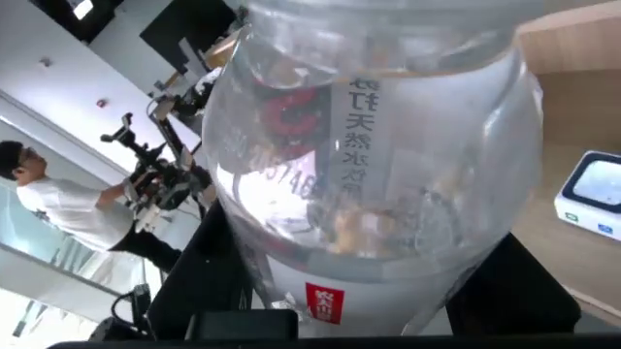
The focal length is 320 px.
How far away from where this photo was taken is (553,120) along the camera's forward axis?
0.657 metres

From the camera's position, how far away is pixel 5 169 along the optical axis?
2.047 meters

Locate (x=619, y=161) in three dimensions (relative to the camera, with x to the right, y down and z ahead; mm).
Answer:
(511, -20, 519)

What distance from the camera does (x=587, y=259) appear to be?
1.577 ft

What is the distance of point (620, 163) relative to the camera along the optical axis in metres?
0.523

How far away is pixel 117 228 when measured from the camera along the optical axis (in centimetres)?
228.1

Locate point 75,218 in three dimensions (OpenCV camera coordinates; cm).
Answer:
(-156.6, 30.3, 208.6)

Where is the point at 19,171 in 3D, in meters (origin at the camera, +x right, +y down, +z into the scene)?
(-1.925, -0.014, 2.075)

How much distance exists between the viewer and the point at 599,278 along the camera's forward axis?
459mm

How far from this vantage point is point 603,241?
48.1cm

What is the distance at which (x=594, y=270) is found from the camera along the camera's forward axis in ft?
1.532

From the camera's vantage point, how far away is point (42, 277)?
2232 mm
